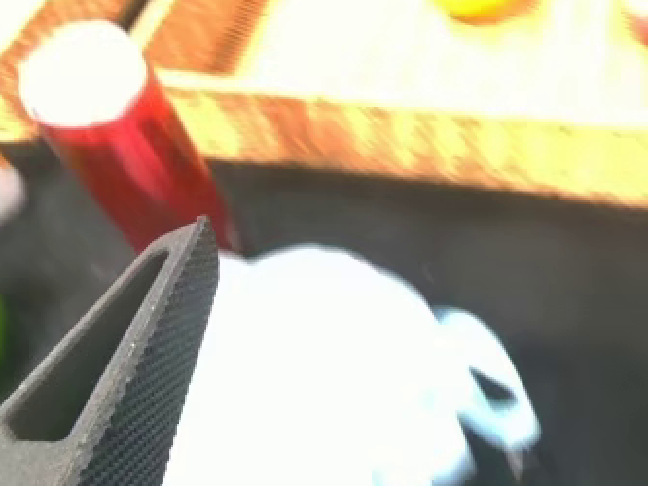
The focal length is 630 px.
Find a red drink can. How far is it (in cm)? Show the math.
Position in the image: (98, 104)
Opposite edges: (80, 180), (179, 122)
Size in pixels = sqrt((179 - 80)**2 + (180 - 122)**2) = 115 px
Physical size ~ 5.0 cm
Depth = focal length * physical size / size in pixels = 630 * 5.0 / 115 = 27.4 cm
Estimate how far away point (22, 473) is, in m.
0.08
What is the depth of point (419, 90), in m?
0.44
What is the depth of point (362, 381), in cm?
23.3
